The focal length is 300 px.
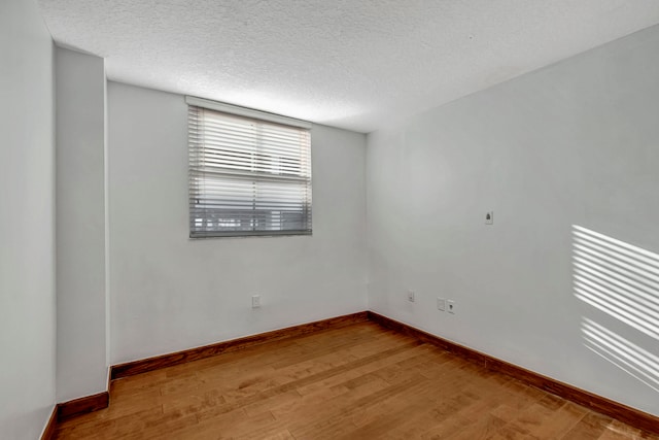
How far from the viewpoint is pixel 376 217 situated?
147 inches

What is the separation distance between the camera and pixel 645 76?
1.78m

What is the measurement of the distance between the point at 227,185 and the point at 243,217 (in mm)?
340

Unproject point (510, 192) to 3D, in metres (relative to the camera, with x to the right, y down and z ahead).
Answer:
(1.44, -0.22, 2.41)

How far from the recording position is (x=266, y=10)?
1599mm

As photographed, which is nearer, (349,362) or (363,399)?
(363,399)

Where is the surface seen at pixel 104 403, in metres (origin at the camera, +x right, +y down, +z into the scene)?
(-1.47, 1.19, 1.98)

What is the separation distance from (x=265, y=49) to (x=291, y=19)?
357 mm

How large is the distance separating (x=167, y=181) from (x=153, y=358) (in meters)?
1.46

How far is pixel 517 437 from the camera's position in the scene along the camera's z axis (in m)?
1.68

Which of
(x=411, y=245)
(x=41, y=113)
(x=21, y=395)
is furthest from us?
(x=411, y=245)

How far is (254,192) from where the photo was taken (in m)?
3.02

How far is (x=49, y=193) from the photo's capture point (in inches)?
69.9

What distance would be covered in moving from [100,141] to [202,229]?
3.31ft

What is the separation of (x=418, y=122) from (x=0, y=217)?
10.3 ft

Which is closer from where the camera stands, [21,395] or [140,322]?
[21,395]

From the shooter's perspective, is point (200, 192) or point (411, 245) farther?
point (411, 245)

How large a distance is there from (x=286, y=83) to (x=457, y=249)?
207 cm

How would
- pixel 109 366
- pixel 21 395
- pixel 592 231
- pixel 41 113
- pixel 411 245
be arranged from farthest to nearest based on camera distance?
pixel 411 245, pixel 109 366, pixel 592 231, pixel 41 113, pixel 21 395

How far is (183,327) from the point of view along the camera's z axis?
2645 mm

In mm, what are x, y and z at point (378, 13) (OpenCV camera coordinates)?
(262, -1104, 1628)

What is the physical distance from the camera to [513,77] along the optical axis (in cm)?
238

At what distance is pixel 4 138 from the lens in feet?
3.91
